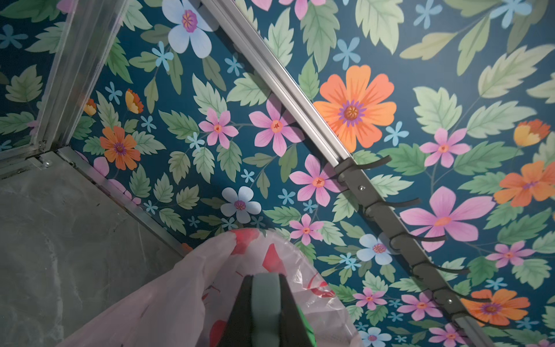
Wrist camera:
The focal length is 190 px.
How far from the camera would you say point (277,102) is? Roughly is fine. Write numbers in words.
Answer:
Thirty-one centimetres
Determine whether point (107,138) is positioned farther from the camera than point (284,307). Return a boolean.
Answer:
True
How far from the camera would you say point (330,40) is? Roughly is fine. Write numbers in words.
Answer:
Twenty-six centimetres
